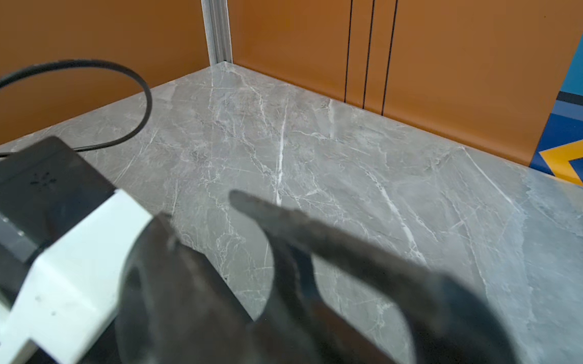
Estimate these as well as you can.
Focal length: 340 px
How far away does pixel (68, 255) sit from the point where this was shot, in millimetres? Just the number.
75
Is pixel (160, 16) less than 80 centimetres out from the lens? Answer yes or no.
Yes.
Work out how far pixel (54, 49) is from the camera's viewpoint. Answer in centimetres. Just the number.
53.1
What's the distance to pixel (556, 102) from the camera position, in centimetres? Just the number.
42.1
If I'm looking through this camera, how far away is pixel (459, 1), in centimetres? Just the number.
43.2
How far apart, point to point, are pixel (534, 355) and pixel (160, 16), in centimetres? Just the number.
71.6
